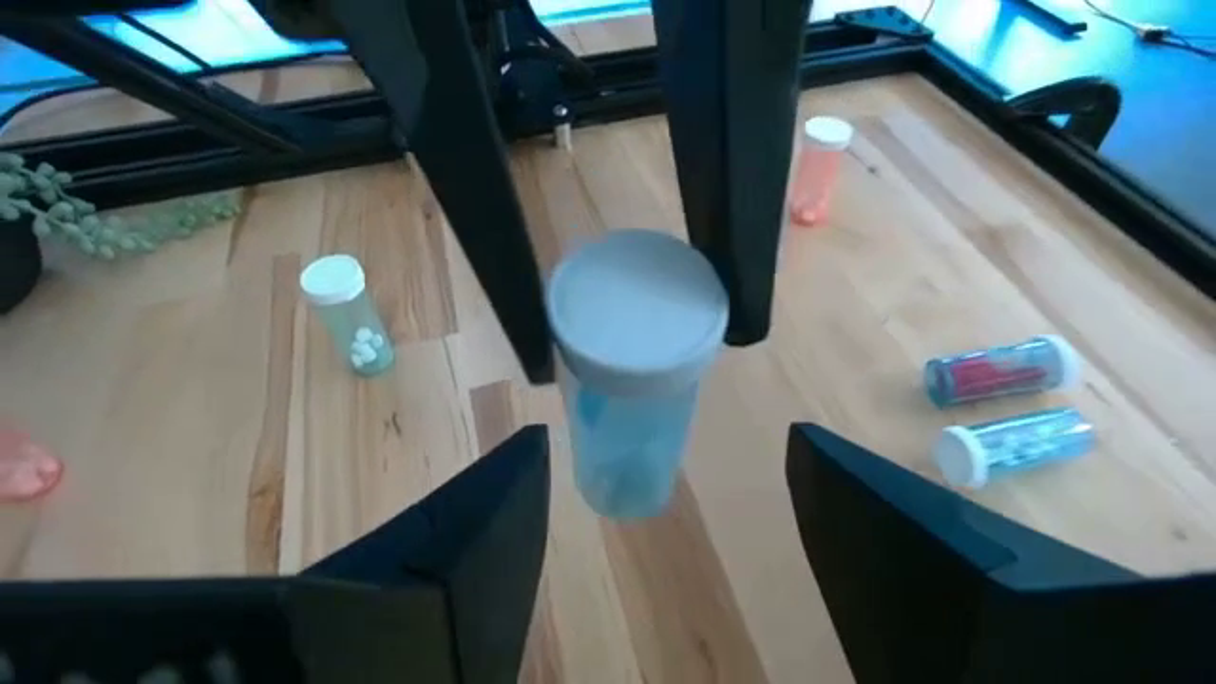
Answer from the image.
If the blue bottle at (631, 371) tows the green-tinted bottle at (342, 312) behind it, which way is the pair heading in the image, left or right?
right
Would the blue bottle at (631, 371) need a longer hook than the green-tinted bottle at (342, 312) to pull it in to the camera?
no
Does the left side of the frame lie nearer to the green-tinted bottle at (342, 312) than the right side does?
yes
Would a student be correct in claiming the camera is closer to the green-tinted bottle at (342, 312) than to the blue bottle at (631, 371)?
no
